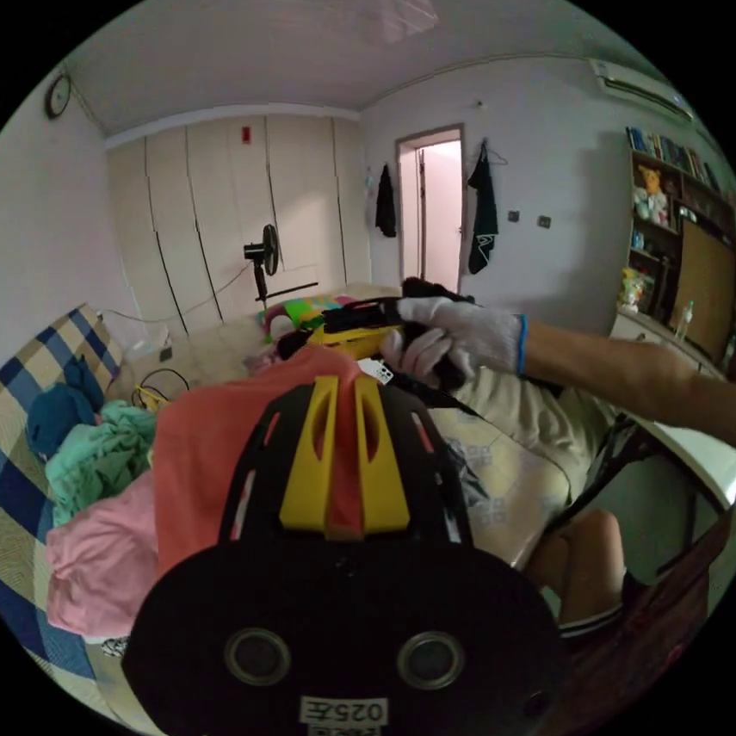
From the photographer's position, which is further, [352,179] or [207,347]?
[352,179]

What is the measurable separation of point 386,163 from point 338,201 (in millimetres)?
729

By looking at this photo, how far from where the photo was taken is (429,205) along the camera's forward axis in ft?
7.489

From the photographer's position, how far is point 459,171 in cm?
183.9

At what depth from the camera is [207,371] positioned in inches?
34.58

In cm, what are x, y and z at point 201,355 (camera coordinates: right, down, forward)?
(-80.2, -7.0, 100.1)

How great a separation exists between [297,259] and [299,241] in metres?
0.208

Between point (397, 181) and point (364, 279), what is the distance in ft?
4.460

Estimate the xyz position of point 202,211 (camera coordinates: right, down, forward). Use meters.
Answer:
(-1.504, -1.475, 1.642)

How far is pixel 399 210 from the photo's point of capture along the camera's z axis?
95.98 inches

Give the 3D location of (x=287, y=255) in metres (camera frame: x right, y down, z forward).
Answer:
(-0.875, -1.258, 2.432)

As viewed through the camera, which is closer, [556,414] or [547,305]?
[556,414]

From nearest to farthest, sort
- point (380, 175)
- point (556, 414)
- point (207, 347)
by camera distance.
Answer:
point (556, 414) → point (207, 347) → point (380, 175)

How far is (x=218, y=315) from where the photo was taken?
2.189 m

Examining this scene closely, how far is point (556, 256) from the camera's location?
1.495m

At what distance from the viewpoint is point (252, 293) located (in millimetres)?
2350

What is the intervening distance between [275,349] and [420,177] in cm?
264.4

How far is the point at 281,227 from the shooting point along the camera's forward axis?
2236 millimetres

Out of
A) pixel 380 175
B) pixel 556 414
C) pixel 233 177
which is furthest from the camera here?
pixel 380 175

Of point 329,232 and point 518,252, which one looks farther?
point 329,232

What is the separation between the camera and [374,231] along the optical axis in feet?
9.254

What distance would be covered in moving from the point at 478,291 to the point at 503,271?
1.127 ft

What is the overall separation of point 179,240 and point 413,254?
8.298 feet
